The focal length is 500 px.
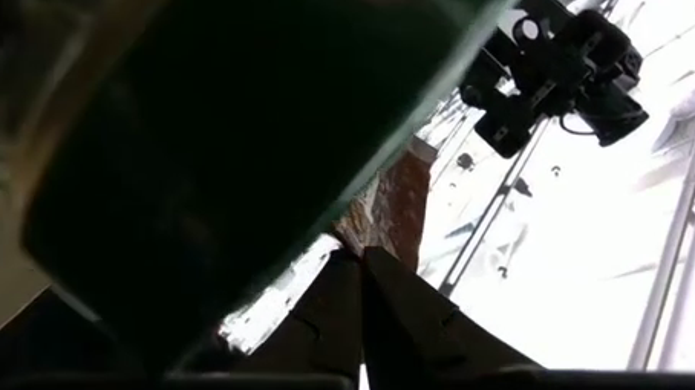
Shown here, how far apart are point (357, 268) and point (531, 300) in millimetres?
2966

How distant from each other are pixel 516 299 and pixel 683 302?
842mm

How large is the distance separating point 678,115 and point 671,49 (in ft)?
1.454

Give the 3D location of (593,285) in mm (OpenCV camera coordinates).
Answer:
(1277, 471, 2703)

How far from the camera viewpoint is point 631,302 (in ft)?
8.411

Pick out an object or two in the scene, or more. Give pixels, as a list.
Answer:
- packet (400, 201)
- jar (257, 101)

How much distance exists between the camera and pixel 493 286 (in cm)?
301.4

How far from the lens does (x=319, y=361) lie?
61 millimetres

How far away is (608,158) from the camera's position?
311.1 centimetres

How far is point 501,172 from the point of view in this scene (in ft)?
10.518

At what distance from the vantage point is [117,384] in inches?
1.37

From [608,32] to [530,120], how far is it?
0.371ft

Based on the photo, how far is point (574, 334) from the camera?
262.4 cm

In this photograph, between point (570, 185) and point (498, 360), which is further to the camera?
point (570, 185)

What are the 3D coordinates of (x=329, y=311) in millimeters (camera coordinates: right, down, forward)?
(-3, 18, 76)

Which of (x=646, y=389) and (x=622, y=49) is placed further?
(x=622, y=49)

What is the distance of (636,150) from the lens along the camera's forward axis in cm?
308.4

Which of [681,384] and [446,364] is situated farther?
[446,364]
